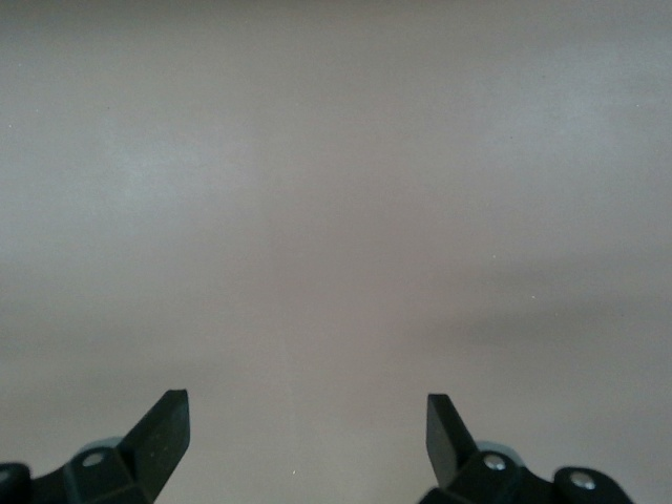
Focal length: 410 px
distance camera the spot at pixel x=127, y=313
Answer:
22.6 in
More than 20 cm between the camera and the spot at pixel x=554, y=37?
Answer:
yes
